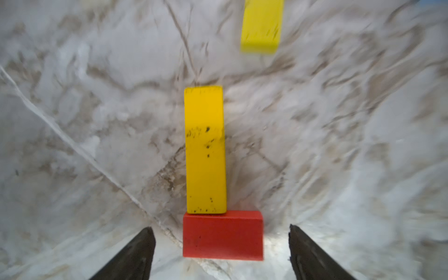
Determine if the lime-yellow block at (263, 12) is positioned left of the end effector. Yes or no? No
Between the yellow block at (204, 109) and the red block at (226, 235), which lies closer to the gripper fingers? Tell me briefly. That would be the red block.
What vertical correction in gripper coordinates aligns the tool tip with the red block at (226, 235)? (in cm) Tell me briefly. It's 2.1 cm down in the gripper's frame.
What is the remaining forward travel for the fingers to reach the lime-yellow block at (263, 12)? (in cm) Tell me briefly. Estimated 9.2 cm.
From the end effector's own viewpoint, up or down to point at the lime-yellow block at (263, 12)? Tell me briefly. Up, in the camera frame.
